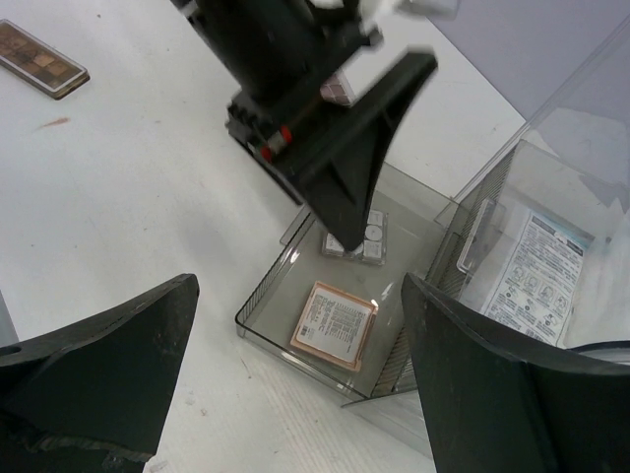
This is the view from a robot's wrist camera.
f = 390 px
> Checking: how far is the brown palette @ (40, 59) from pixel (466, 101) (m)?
0.573
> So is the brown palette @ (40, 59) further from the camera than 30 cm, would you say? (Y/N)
Y
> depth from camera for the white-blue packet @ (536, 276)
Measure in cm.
27.8
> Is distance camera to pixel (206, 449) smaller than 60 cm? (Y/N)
Y
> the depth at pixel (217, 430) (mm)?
331
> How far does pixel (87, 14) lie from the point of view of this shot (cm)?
51.3
